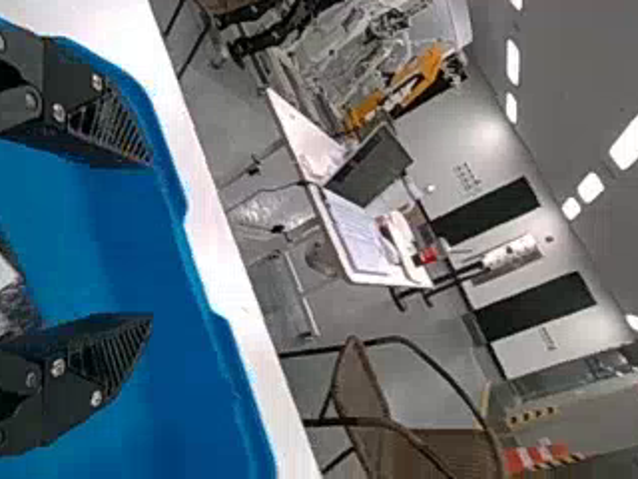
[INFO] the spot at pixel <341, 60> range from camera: 5258 mm
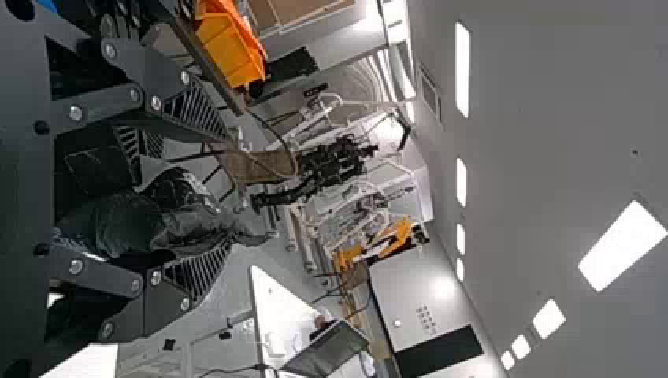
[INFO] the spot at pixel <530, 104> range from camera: 3085 mm
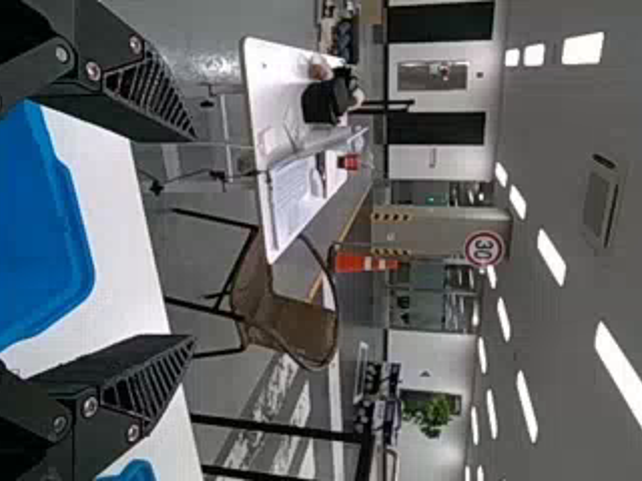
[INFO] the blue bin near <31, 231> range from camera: 382 mm
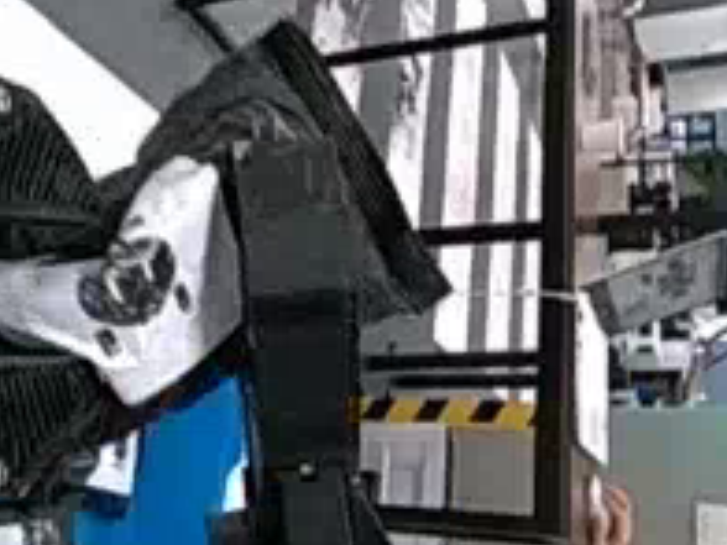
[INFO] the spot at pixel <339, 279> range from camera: 183 mm
